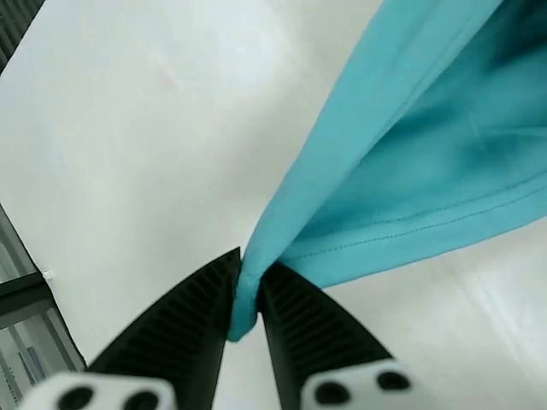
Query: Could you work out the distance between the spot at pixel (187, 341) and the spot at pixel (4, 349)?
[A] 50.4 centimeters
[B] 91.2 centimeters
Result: A
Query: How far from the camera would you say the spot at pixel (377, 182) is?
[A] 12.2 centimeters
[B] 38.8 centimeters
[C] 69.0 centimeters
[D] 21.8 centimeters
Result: D
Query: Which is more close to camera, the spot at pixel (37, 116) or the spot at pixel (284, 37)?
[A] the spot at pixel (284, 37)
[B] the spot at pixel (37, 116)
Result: A
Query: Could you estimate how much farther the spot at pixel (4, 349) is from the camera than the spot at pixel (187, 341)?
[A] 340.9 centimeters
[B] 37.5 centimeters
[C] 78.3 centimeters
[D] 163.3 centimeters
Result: B
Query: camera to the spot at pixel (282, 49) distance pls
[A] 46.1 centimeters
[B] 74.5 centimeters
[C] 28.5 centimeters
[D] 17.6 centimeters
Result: C
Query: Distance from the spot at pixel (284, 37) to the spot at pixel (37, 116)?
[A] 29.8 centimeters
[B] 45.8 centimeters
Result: A
